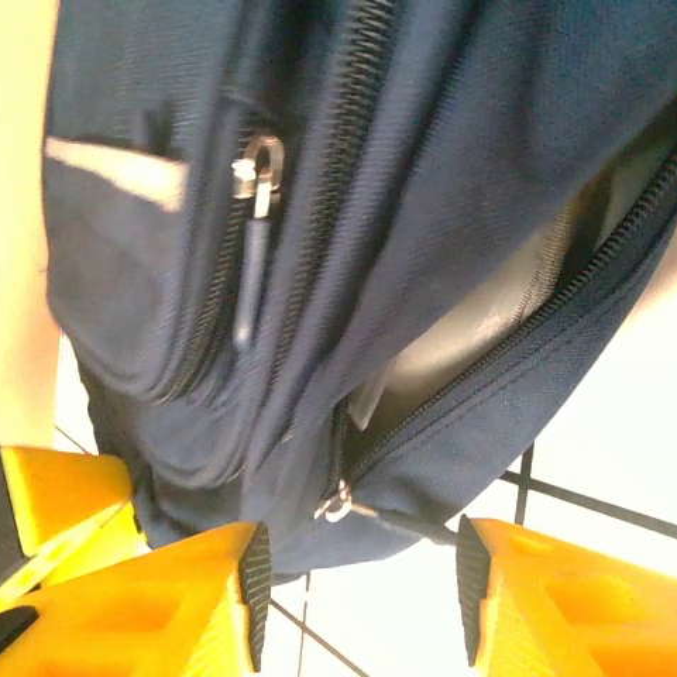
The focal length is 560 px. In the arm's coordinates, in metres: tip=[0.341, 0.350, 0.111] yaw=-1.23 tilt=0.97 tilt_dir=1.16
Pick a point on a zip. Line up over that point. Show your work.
Zip: at (340, 504)
Going straight down, the gripper lands at: (608, 491)
Offset right in the image ≈ -0.050 m
Offset up in the image ≈ -0.003 m
Image right, in the arm's axes = (cos(yaw), sin(yaw)) = (cos(-1.23), sin(-1.23)) = (0.334, -0.942)
Image up, in the arm's axes = (-sin(yaw), cos(yaw)) = (0.942, 0.334)
Move = offset right × image right + offset up × image up = -0.050 × (0.334, -0.942) + (-0.003) × (0.942, 0.334) = (-0.020, 0.046) m
New position = tip + move = (0.341, 0.350) + (-0.020, 0.046) = (0.321, 0.396) m
Length of the move = √((-0.020)² + 0.046²) = 0.050 m
Lined up before the move (within 0.02 m)? 0.050 ≥ 0.02, so no
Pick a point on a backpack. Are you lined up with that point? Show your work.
Backpack: at (356, 232)
Going straight down, the gripper lands at: (608, 491)
Offset right in the image ≈ 0.002 m
Offset up in the image ≈ 0.053 m
Image right, in the arm's axes = (cos(yaw), sin(yaw)) = (cos(-1.23), sin(-1.23)) = (0.334, -0.942)
Image up, in the arm's axes = (-sin(yaw), cos(yaw)) = (0.942, 0.334)
Move = offset right × image right + offset up × image up = 0.002 × (0.334, -0.942) + 0.053 × (0.942, 0.334) = (0.051, 0.016) m
New position = tip + move = (0.341, 0.350) + (0.051, 0.016) = (0.392, 0.366) m
Length of the move = √(0.051² + 0.016²) = 0.053 m
Lined up (within 0.02 m)? 0.053 ≥ 0.02, so no
